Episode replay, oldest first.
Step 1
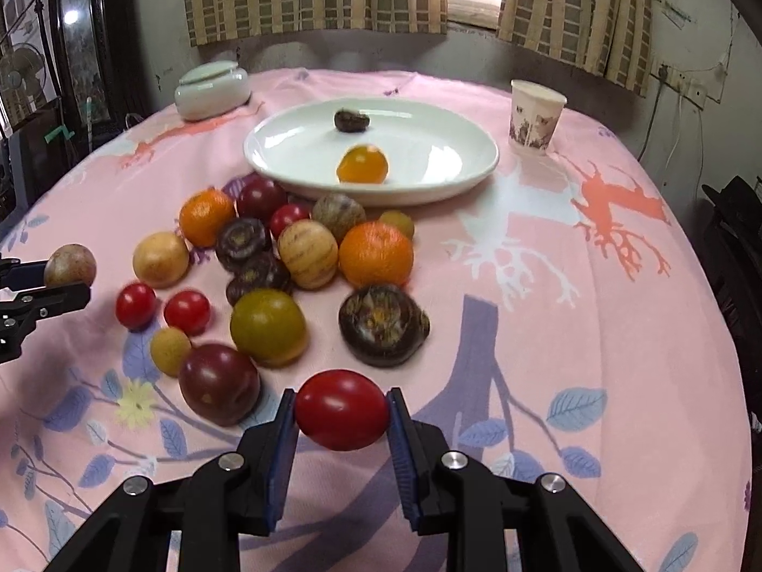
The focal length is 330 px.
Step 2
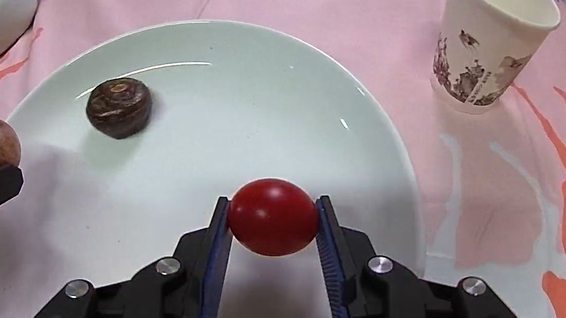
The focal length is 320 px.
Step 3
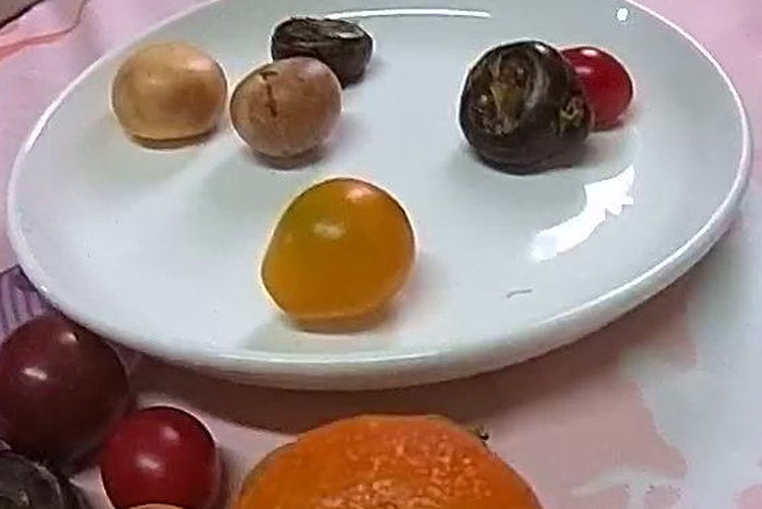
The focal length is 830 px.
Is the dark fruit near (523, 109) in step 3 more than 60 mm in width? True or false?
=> false
